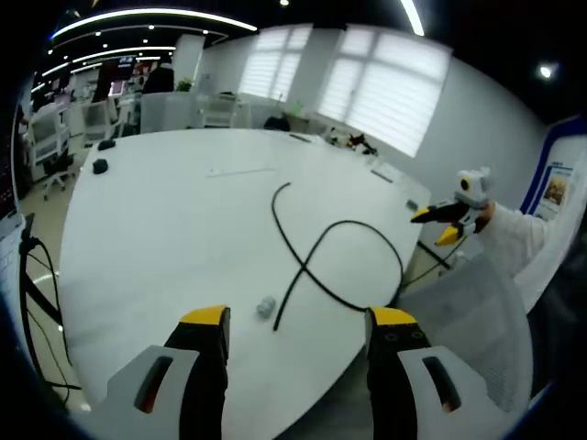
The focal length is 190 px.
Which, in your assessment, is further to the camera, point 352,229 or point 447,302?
point 352,229

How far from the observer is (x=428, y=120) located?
66.72 inches

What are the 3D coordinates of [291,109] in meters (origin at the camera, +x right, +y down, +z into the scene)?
(-0.079, -1.809, 2.767)

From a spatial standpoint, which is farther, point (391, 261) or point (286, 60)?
point (286, 60)

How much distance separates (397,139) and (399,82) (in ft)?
2.592

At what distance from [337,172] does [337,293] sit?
72.3 centimetres

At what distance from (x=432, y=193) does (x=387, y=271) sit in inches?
85.66

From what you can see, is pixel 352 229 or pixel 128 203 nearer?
pixel 128 203

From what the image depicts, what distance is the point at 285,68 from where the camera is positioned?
8.556 ft

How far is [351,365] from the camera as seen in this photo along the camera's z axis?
0.786ft

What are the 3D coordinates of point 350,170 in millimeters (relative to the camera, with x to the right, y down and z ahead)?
(316, -299, 1068)

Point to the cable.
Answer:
(304, 266)

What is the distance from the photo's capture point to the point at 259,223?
43.6 centimetres

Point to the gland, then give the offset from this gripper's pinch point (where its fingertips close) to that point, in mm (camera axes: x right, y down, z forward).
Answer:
[265,306], offset (-48, 64, 145)

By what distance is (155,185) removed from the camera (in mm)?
418

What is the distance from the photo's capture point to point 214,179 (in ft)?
1.738

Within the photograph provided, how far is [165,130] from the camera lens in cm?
95.7

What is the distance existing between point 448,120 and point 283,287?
2542mm

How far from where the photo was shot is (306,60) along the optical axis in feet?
7.650
